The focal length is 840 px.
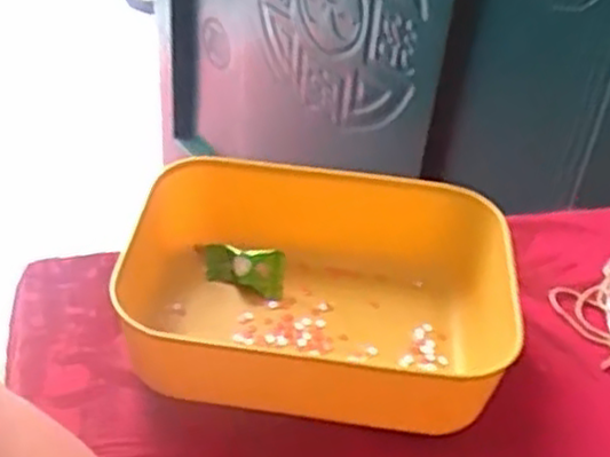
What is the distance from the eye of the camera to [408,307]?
18.85 inches

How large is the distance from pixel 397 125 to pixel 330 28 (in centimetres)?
13.1

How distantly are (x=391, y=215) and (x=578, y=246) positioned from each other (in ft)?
0.438

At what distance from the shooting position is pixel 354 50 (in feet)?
2.861

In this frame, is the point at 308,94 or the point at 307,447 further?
the point at 308,94

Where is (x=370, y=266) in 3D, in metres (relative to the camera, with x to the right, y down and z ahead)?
(0.038, 0.022, 0.502)

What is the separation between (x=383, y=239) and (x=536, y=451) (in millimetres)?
145

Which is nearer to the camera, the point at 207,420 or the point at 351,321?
the point at 207,420

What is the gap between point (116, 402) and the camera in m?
0.415

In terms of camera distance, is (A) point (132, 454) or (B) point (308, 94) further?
(B) point (308, 94)

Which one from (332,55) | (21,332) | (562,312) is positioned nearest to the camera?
(21,332)

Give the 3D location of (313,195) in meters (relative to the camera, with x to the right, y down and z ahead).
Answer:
(0.004, -0.019, 0.491)

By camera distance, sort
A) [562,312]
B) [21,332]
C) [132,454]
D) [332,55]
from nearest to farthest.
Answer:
[132,454] < [21,332] < [562,312] < [332,55]

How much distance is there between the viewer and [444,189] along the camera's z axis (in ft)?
1.577

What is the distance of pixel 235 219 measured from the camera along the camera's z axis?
0.500 metres

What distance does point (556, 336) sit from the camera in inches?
19.04

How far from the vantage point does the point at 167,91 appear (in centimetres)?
135.2

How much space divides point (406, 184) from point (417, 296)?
64 millimetres

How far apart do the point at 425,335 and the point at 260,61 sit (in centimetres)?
69.2

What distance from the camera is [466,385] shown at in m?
0.380

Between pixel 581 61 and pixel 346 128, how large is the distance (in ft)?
0.863

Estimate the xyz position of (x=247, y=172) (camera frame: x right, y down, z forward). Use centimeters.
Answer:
(-3.3, -3.2, 48.5)

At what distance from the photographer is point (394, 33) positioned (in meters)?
0.808
